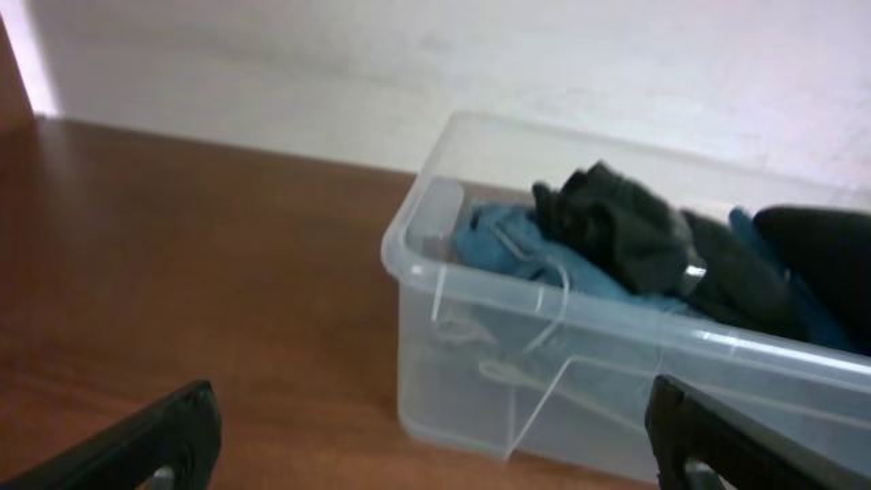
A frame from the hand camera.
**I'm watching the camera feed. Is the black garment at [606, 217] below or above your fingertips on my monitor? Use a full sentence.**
In the picture, the black garment at [606, 217] is above the fingertips.

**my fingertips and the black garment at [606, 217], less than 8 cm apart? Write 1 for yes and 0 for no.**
0

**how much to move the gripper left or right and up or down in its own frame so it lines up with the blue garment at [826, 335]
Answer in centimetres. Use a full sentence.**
Aligning the claw with the blue garment at [826, 335] in the end effector's frame takes 22.1 cm right and 8.1 cm down.

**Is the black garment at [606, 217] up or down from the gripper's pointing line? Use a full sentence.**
In the gripper frame, pointing straight at the black garment at [606, 217] requires the gripper to move down.

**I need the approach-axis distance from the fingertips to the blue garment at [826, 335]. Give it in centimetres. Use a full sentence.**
For the fingertips to be even with the blue garment at [826, 335], the arm must advance 12.9 cm.

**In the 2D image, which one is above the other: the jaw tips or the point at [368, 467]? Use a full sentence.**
The jaw tips appear above the point at [368, 467] in the 2D image.

